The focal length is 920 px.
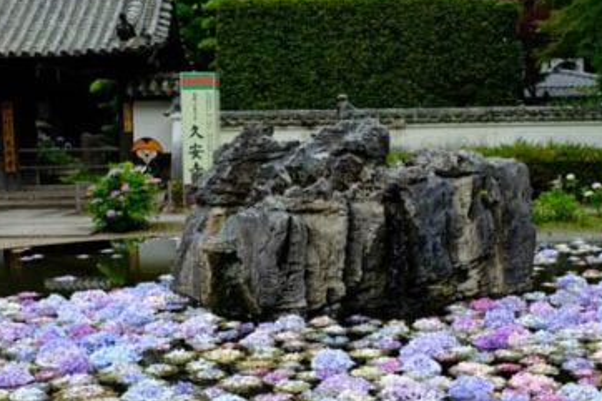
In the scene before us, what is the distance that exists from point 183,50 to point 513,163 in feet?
60.7

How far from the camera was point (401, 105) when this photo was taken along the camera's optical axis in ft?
88.6

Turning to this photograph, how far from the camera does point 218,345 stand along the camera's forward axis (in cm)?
895

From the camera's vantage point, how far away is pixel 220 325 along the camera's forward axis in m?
9.75

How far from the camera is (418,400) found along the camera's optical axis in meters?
6.80

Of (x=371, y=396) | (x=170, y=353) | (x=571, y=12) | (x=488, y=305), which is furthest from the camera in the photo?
(x=571, y=12)

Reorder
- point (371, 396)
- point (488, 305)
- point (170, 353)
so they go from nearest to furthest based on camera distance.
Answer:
point (371, 396)
point (170, 353)
point (488, 305)

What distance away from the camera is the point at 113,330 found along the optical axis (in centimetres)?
943

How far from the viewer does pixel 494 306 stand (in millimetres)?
10079

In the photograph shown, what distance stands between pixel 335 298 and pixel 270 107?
17205 millimetres

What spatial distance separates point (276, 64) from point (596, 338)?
749 inches

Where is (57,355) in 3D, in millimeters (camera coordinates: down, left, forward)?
(1392, 2184, 8381)

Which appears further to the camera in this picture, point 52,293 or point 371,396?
point 52,293

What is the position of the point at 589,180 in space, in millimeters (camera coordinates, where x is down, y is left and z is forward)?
(-477, -6789, 21436)

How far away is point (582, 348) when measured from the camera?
27.2 ft

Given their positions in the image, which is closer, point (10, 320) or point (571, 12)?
point (10, 320)

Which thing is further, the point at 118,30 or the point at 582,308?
the point at 118,30

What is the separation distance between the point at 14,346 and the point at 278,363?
2.66 m

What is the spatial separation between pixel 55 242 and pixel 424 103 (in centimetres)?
1342

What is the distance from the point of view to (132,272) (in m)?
13.3

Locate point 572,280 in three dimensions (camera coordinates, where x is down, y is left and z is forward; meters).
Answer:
(0.99, -3.38, 11.28)

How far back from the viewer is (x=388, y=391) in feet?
23.1

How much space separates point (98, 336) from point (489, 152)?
14.9 meters
